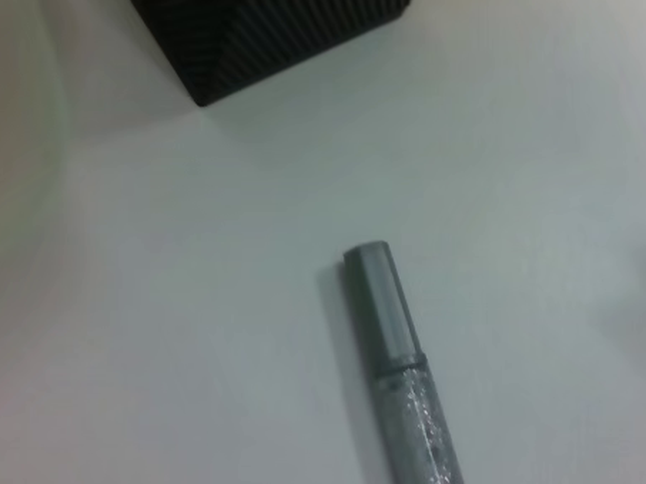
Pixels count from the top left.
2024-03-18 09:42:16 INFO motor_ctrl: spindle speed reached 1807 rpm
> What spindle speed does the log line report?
1807 rpm
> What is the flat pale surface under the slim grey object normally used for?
It looks like a tabletop, which is normally used for putting things on or working at.
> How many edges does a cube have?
A cube has twelve edges.
> Check whether the distance from the camera to the spot at pixel [411, 423] exceeds 6 inches. Answer yes or no.
yes
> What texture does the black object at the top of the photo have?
Ridged, with parallel grooves
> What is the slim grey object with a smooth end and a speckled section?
It is a slim grey cylindrical object that looks like a pen or a similar hand tool, though exactly which is unclear.
> depth check: the surface at [554, 140] beyond the surface at [52, 123]? Answer yes or no.
yes
